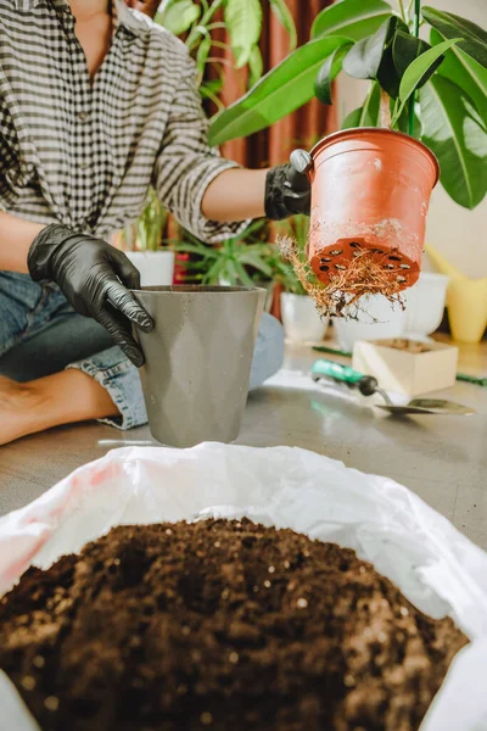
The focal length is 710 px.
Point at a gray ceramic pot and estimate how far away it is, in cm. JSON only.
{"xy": [199, 361], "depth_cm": 95.2}
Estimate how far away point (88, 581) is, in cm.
63.7
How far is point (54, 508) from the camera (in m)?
0.717
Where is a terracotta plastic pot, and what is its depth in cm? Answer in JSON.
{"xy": [370, 201], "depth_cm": 80.0}
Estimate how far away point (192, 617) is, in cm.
60.6
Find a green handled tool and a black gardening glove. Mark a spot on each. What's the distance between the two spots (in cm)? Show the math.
Green handled tool: pixel (374, 388), depth ≈ 133.1 cm
Black gardening glove: pixel (93, 282), depth ≈ 99.7 cm
Difference across the image ≈ 48.1 cm
Depth difference = 133.1 − 99.7 = 33.4 cm
Straight-line distance = √(difference across the image² + depth difference²) = √(48.1² + 33.4²) = 58.6 cm
